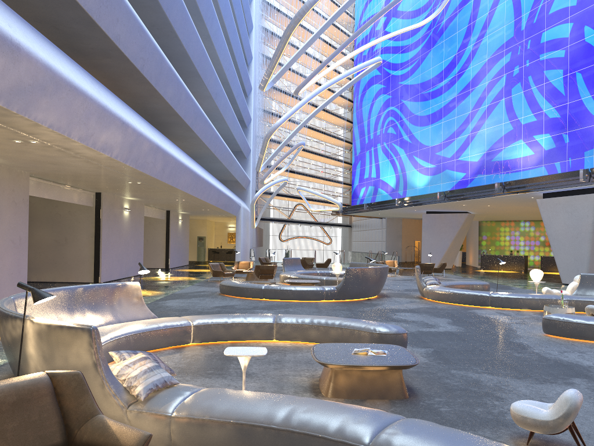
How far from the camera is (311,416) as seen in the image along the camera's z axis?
3.71m

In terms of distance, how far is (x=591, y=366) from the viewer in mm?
7215

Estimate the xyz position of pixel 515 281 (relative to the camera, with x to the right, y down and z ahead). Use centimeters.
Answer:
(1048, 198, 2462)

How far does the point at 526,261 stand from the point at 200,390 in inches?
1379

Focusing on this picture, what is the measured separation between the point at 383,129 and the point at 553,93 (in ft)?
55.9

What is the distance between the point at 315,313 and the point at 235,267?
12204 millimetres

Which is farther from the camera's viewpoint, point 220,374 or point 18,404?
point 220,374

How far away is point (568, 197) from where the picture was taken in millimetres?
22578

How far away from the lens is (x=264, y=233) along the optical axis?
6343 centimetres

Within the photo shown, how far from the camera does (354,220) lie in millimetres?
62877

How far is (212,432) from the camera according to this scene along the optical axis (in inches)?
150

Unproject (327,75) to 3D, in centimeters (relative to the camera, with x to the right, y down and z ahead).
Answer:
(365, -1980, 6161)

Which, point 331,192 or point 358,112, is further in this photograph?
point 331,192

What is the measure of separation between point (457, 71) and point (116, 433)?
31632mm

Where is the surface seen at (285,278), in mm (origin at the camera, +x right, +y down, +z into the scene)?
(-446, 1493, 20284)

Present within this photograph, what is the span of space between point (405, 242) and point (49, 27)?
1646 inches

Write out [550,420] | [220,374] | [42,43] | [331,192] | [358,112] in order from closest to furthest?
1. [550,420]
2. [220,374]
3. [42,43]
4. [358,112]
5. [331,192]

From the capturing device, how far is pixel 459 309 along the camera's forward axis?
44.3ft

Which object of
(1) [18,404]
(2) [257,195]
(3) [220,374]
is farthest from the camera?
(2) [257,195]

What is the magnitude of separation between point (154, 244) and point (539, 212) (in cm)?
2436

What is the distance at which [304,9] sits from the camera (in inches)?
717

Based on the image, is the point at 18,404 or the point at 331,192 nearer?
the point at 18,404

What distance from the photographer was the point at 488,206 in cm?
3163
